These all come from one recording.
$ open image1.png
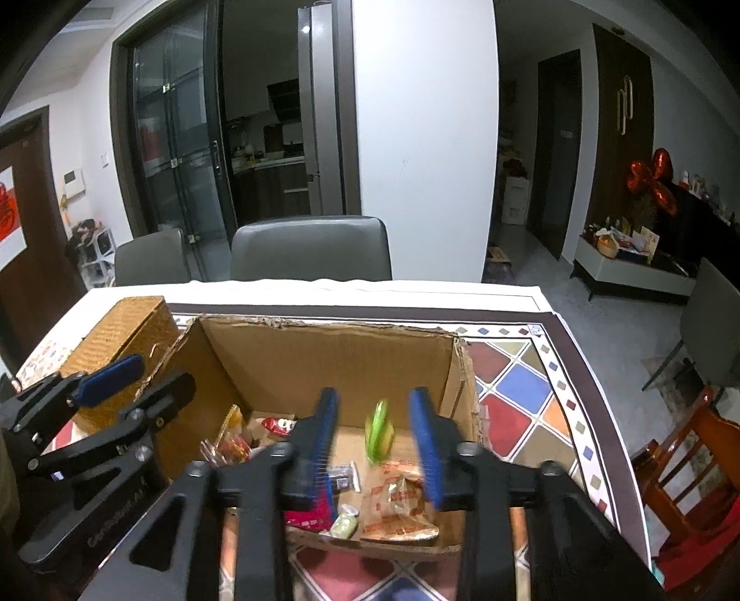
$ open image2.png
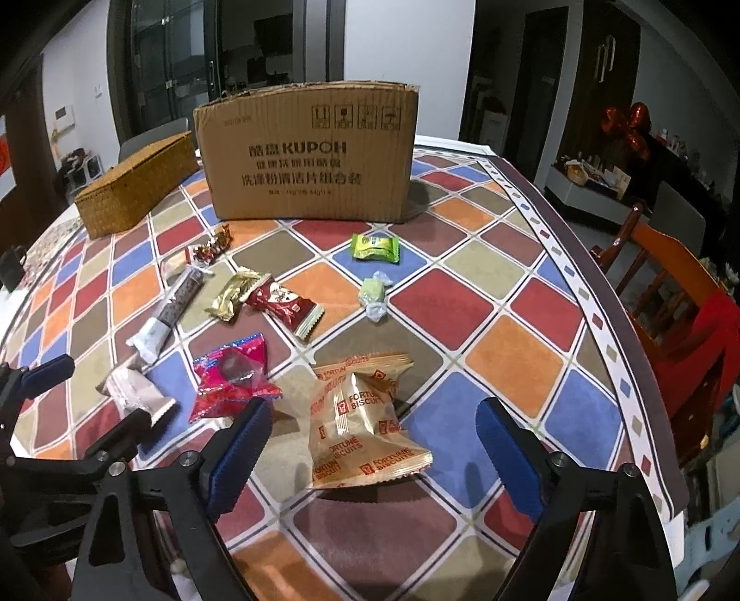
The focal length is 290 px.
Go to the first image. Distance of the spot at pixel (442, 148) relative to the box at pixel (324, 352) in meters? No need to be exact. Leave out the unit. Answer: 1.12
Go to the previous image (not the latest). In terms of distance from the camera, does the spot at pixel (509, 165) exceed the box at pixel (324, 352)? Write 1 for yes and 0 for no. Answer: 1
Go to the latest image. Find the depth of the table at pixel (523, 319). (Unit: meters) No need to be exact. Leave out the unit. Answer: 0.22
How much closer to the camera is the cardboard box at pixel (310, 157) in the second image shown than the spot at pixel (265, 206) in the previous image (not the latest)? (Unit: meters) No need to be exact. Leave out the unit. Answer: 2.88
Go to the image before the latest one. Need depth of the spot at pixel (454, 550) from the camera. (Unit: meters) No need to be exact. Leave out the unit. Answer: 0.09
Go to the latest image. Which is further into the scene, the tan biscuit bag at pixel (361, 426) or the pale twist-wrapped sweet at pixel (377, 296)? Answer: pale twist-wrapped sweet
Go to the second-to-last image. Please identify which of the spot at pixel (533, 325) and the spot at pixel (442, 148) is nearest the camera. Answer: spot at pixel (533, 325)
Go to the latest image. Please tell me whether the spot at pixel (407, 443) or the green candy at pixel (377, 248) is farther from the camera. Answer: green candy at pixel (377, 248)
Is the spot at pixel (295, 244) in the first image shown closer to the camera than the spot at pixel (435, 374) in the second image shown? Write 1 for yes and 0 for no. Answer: 0
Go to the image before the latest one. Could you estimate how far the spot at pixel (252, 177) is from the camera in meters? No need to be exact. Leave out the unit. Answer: 2.90
